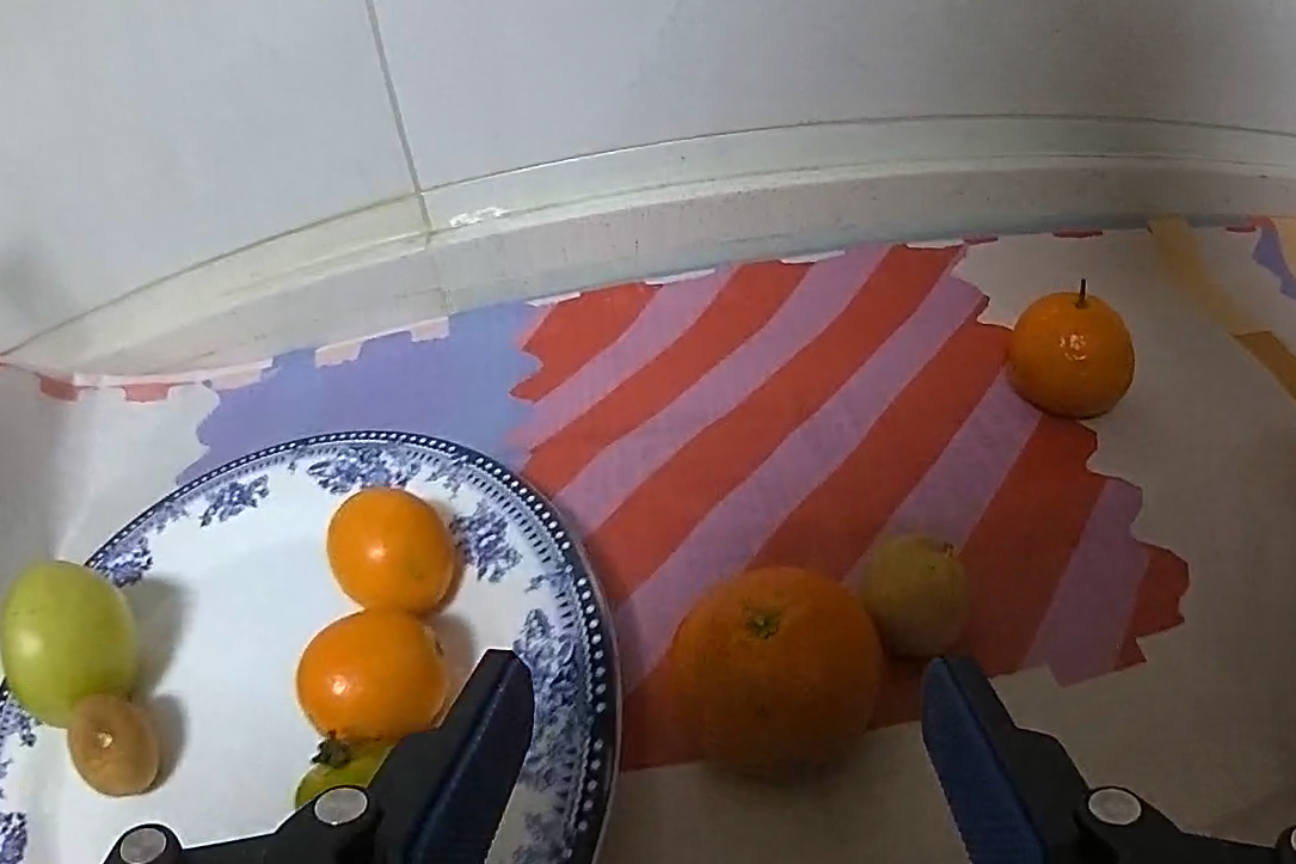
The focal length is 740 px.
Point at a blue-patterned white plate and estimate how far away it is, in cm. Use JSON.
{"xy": [227, 581], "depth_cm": 18.9}
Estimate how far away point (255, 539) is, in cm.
20.0
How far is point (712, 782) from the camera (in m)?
0.14
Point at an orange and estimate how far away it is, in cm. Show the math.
Pixel: (778, 656)
Endpoints: (677, 694), (879, 644)
Size in pixels = √((879 − 677)² + (694 − 644)²) = 208 px
Physical size ≈ 3.9 cm
Distance from the camera = focal length × physical size / size in pixels = 740 × 3.9 / 208 = 13.9 cm
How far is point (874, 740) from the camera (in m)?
0.14
